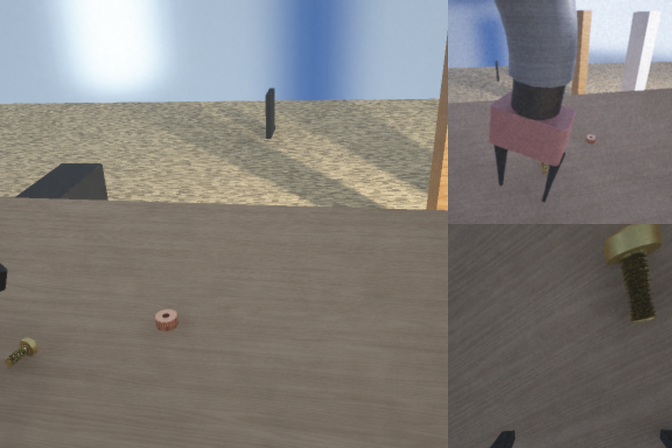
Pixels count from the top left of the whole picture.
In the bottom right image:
Give the depth of point (475, 370) relative to the camera. -> 10.2 centimeters
Estimate the camera's range to point (568, 396). -> 9.2 centimeters
Which object lies further away from the lens, the bolt at (635, 263) or point (528, 436)? -> point (528, 436)
From this vantage point, how far off is point (559, 425)? -> 9.6 centimeters
Distance of point (571, 396) from the lens? -> 9.2 centimeters
